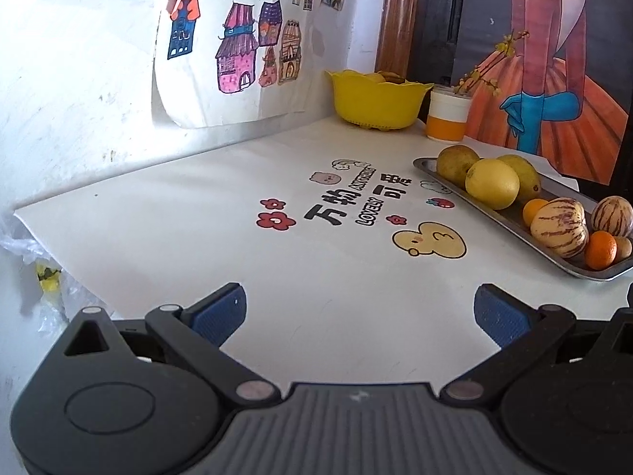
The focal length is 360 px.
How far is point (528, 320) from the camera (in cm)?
9.1
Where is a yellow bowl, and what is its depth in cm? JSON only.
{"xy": [385, 105], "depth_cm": 62.5}
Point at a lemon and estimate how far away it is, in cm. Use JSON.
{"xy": [492, 182], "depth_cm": 34.0}
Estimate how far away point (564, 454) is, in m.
0.038
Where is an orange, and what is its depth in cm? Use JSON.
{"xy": [602, 245], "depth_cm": 25.0}
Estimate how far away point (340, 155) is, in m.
0.478
